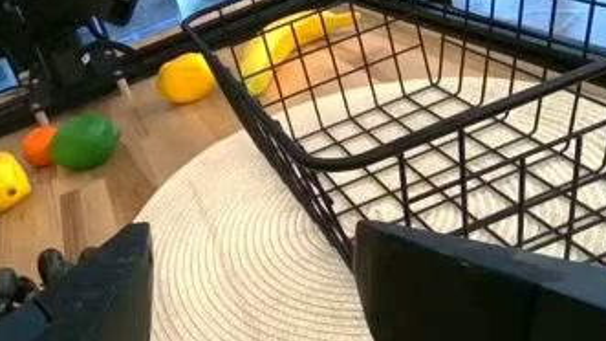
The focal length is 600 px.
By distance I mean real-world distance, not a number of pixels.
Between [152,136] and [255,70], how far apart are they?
0.12 m

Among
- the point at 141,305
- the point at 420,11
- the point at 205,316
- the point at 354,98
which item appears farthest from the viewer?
the point at 420,11

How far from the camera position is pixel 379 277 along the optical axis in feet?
0.32

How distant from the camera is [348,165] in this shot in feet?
0.71

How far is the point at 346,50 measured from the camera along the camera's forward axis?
64.7 centimetres

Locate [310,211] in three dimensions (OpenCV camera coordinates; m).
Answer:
(0.003, 0.027, 0.400)

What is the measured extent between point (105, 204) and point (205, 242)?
12.9 cm

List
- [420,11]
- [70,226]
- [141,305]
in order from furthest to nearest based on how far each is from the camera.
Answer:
[420,11] > [70,226] > [141,305]

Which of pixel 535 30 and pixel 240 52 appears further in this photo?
pixel 240 52

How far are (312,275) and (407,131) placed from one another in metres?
0.17

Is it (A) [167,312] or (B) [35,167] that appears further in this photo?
(B) [35,167]

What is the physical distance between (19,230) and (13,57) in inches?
12.14

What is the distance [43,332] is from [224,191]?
0.40 metres

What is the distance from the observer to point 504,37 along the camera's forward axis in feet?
1.85

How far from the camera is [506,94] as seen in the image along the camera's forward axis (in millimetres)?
492

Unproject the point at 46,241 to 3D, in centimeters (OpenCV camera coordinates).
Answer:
(-20.6, 5.7, 45.2)

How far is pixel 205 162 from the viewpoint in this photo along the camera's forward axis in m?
0.50

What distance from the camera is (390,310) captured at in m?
0.10

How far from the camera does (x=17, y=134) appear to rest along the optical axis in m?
0.67

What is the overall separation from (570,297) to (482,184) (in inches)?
13.63

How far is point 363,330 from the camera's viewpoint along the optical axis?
31.5 centimetres

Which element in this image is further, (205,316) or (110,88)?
(110,88)

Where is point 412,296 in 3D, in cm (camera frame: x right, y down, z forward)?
(1.5, 1.8, 8.8)
